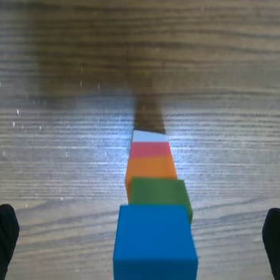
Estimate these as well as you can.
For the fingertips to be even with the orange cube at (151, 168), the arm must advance 4 centimetres.
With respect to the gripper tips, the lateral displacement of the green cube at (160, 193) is 1 centimetre to the right.
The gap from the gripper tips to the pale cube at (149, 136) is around 10 centimetres.
